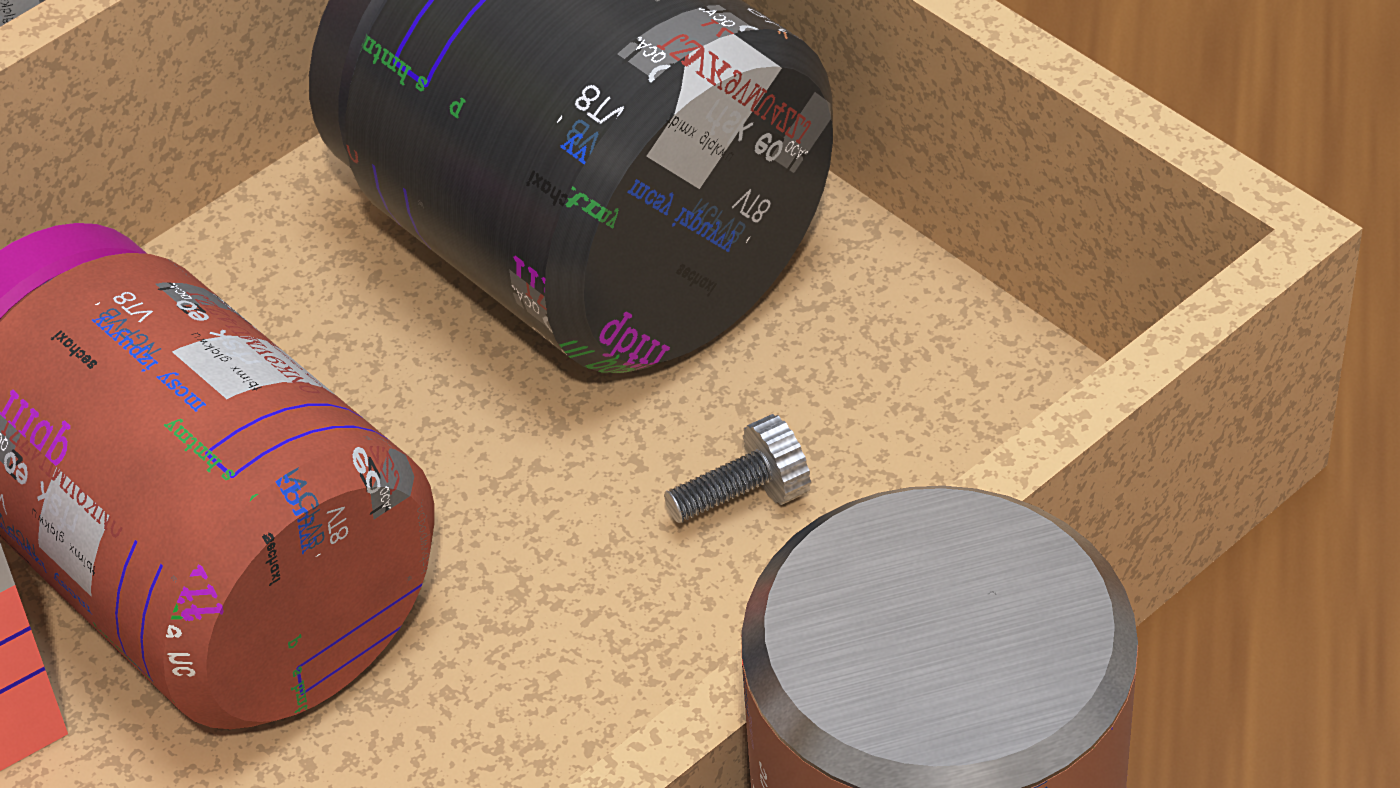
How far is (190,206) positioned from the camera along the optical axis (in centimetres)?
75.3

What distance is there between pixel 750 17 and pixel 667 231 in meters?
0.050

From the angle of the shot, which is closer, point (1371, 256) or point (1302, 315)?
point (1302, 315)

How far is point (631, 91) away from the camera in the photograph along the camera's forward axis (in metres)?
0.650

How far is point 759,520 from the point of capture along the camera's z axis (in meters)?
0.681

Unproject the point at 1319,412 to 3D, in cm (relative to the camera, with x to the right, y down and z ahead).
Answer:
(13.4, 0.4, 66.7)

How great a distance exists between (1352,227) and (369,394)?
0.228 m

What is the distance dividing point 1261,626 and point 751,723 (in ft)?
0.592

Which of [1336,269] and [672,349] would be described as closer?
[1336,269]

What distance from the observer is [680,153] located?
0.661m

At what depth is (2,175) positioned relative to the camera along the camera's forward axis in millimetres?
704

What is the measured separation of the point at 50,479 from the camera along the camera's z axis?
0.625 metres

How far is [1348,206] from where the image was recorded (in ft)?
2.427

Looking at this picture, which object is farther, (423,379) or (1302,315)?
(423,379)

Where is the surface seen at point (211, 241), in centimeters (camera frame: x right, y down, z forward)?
(-11.9, -3.7, 74.9)

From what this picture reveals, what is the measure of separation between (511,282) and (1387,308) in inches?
8.12

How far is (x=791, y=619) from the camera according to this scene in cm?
51.2
